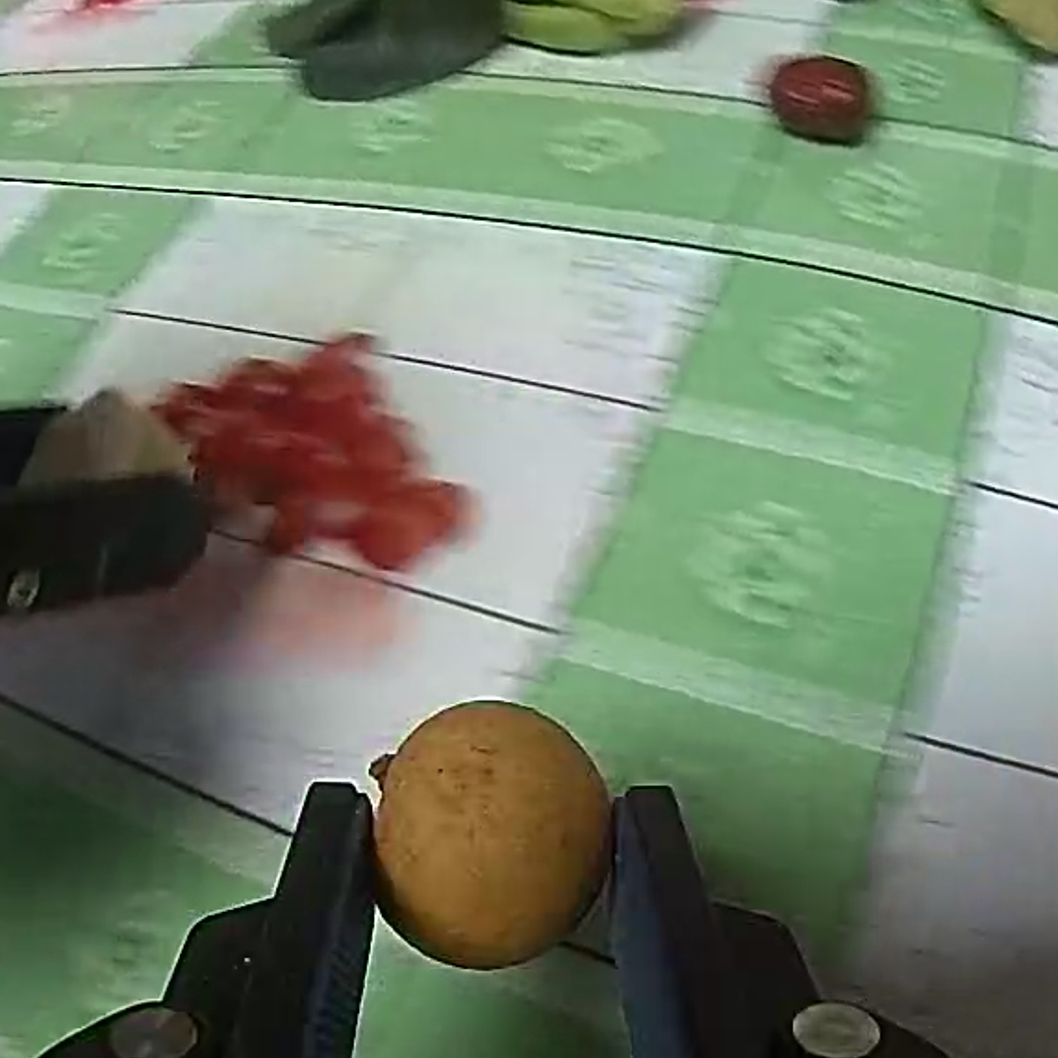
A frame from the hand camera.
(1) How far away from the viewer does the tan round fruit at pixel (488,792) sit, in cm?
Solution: Around 11.2 cm.
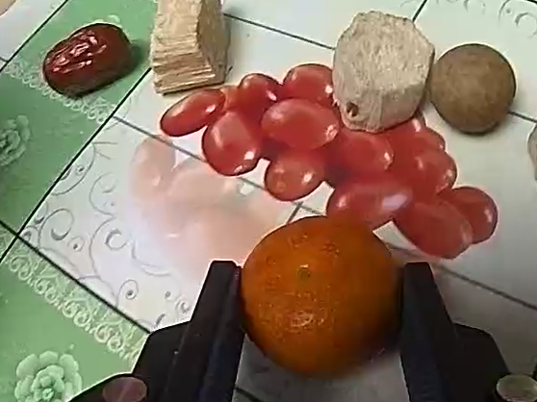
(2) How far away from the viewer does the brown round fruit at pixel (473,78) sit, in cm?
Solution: Around 14.1 cm.
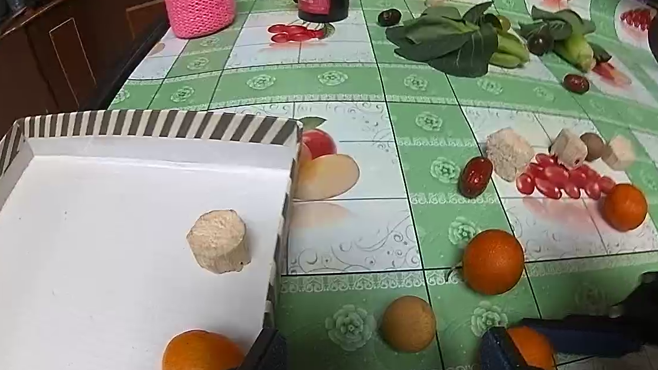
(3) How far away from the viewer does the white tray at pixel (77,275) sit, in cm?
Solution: Around 14.4 cm.
